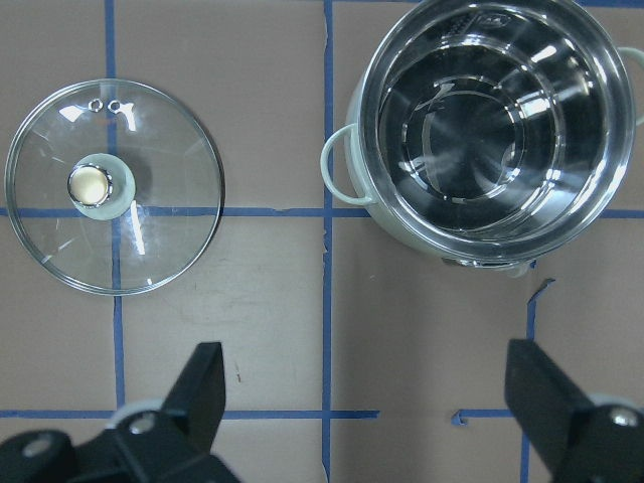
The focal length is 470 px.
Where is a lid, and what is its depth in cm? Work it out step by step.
Position in the image: (115, 176)
Opposite edges: (35, 108), (191, 264)
Size in the image = sqrt((191 - 35)^2 + (264 - 108)^2) = 221 px
Actual size: about 23.8 cm
Distance from the camera = focal length * actual size / size in the image = 470 * 23.8 / 221 = 50.6 cm
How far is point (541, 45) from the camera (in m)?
0.43
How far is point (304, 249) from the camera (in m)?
0.54
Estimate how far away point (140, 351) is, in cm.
54.0
